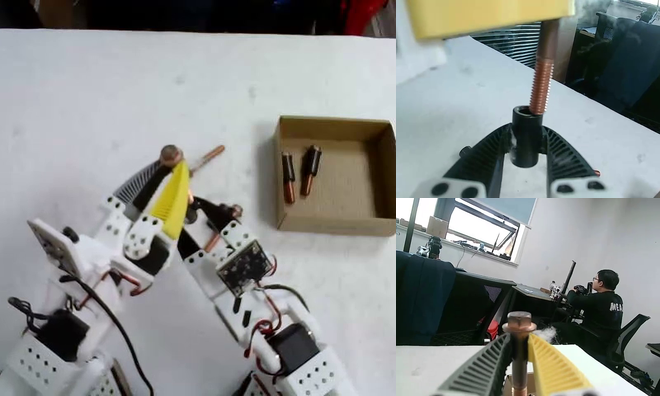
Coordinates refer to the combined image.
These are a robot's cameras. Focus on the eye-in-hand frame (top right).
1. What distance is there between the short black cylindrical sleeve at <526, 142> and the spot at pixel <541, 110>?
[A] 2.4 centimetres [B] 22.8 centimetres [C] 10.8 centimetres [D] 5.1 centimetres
A
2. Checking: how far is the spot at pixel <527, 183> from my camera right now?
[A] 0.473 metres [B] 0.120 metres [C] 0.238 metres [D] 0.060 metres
C
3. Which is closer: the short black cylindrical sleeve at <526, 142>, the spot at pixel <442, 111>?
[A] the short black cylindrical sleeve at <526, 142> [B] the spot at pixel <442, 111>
A
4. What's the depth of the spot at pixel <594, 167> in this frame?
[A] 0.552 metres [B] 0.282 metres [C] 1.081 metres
B
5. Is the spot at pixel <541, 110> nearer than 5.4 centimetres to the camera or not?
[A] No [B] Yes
A
